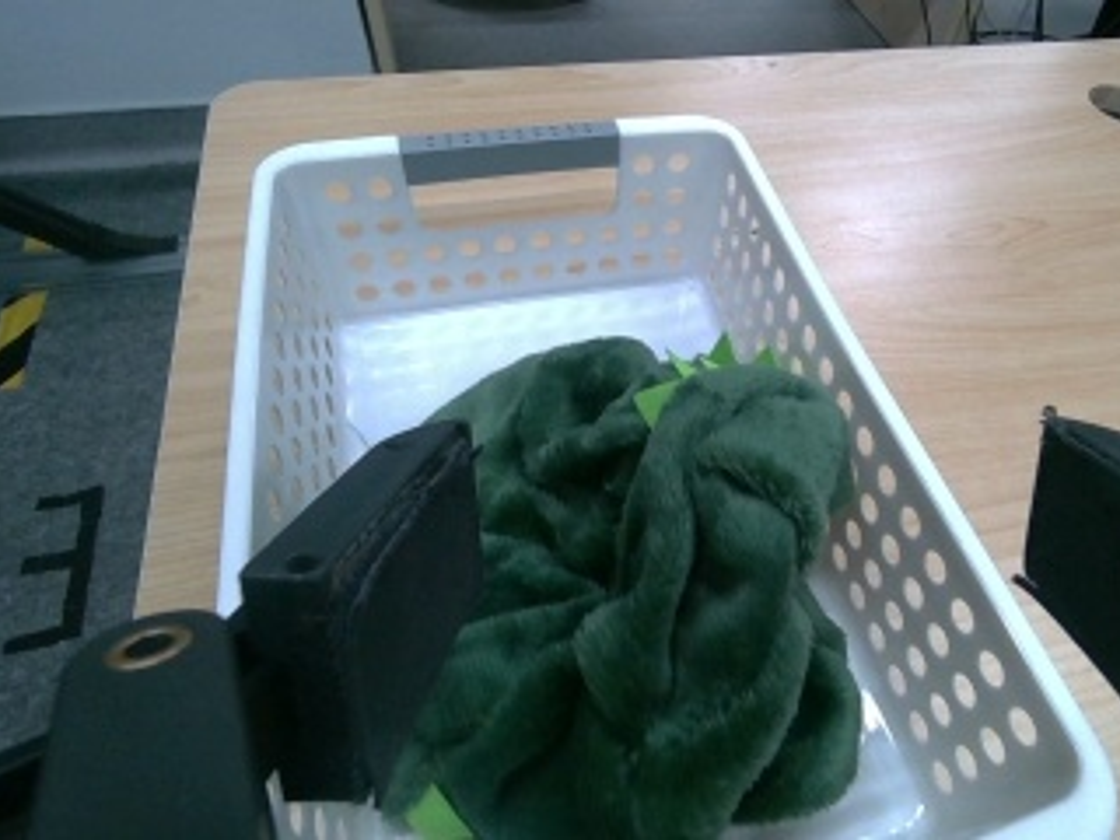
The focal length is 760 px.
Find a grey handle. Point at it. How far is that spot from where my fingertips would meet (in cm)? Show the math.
Where the fingertips would meet: pixel (740, 470), depth ≈ 11.4 cm
Grey handle: pixel (460, 155), depth ≈ 27.2 cm
Forward = object depth − fingertip depth = 27.2 − 11.4 = 15.8 cm
Right of the fingertips ≈ -8.7 cm
Down from the fingertips ≈ -10.2 cm
Distance = √(forward² + right² + down²) = √(15.8² + (-8.7)² + (-10.2)²) = 20.7 cm
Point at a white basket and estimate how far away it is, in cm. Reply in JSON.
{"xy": [393, 302], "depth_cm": 30.7}
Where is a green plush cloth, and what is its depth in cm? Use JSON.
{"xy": [642, 712], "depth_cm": 16.5}
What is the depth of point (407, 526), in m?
0.077
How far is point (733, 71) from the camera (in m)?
0.467
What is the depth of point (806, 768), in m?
0.182
